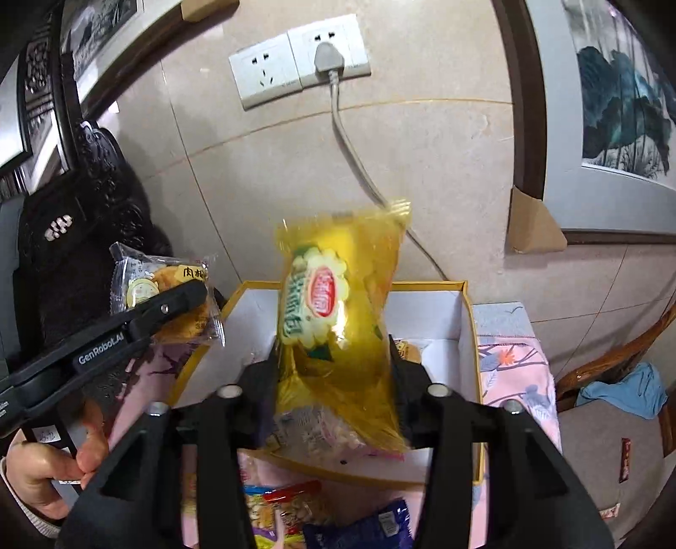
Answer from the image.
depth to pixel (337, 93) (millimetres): 251
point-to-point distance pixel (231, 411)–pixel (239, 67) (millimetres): 369
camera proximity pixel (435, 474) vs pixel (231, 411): pixel (435, 474)
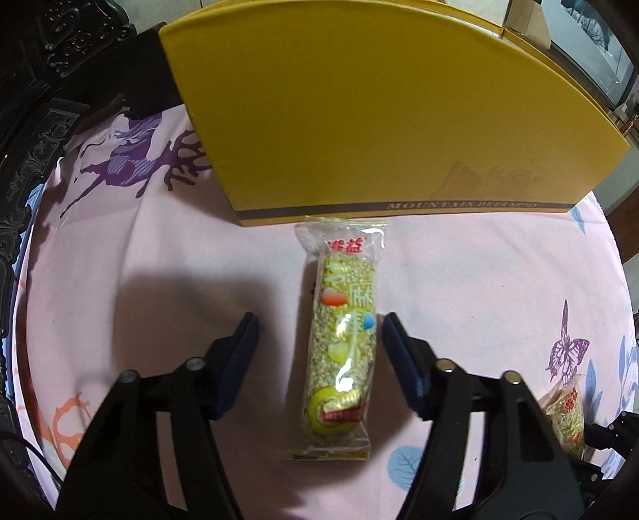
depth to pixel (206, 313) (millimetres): 120
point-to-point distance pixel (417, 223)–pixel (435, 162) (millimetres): 48
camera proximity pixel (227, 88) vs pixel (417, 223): pixel (227, 88)
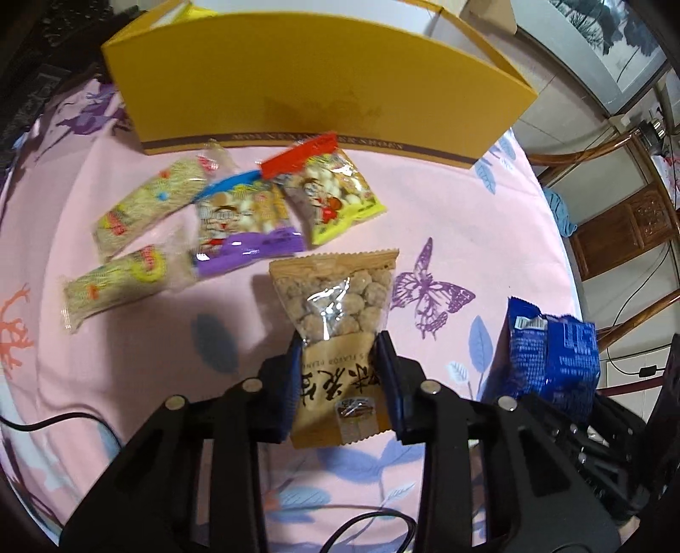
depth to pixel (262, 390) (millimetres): 75
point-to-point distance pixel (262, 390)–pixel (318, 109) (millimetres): 179
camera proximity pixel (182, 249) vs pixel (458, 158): pixel (182, 249)
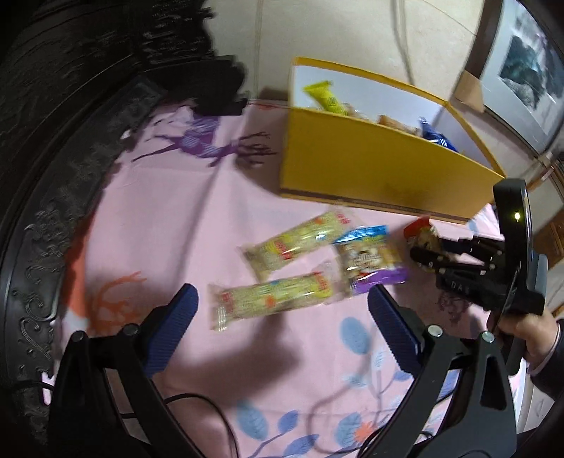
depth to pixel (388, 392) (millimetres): 144
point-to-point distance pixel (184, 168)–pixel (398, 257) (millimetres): 294
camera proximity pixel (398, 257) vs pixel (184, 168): pixel (398, 257)
